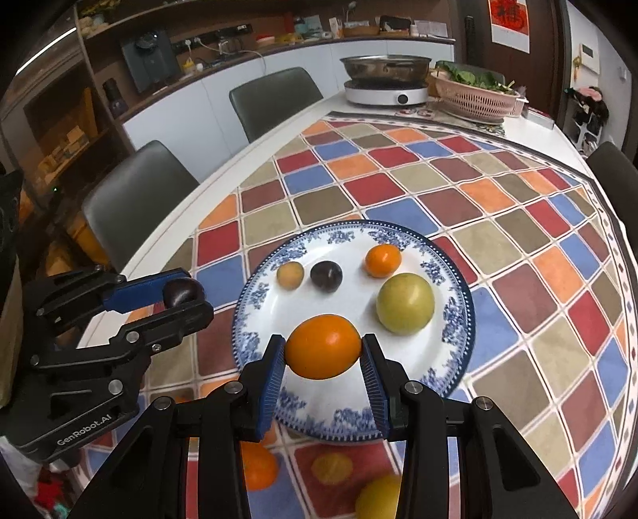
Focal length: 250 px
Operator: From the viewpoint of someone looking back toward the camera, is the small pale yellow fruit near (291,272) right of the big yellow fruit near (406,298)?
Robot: Yes
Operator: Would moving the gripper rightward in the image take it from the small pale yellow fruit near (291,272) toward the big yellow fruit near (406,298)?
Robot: Yes
